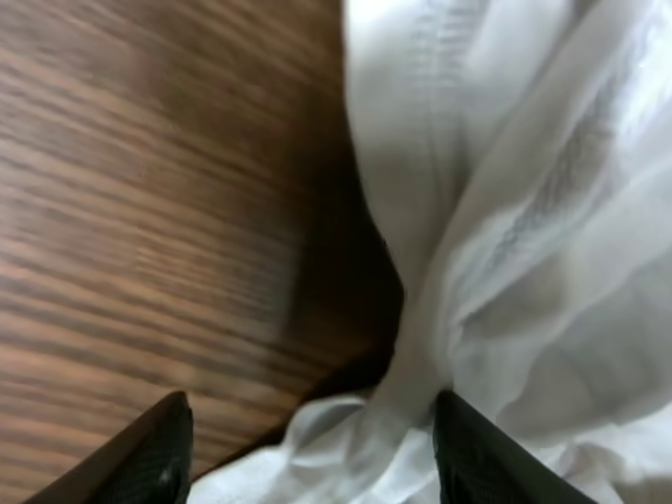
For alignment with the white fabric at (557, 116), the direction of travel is right.
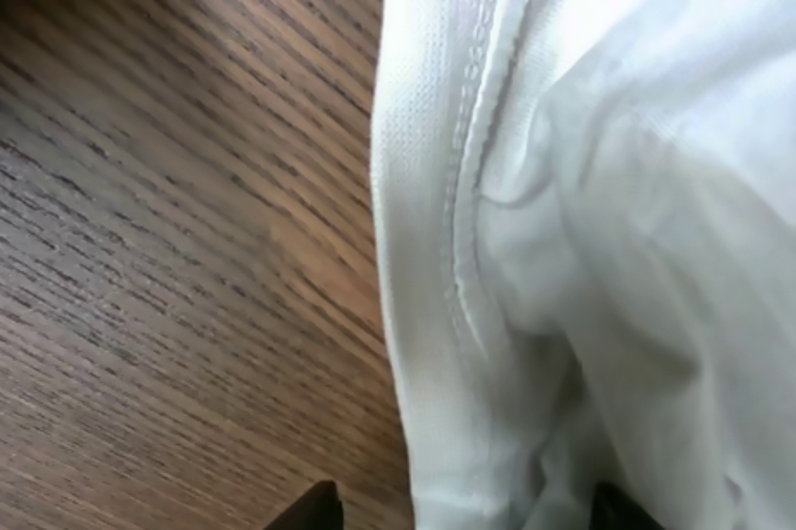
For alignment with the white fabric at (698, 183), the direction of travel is right.
